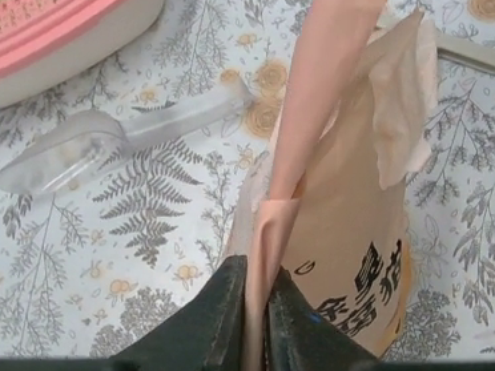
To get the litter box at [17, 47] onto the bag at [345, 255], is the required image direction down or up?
Down
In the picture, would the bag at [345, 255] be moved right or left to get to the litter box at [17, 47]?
Left
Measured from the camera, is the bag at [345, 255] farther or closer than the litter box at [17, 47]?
Closer
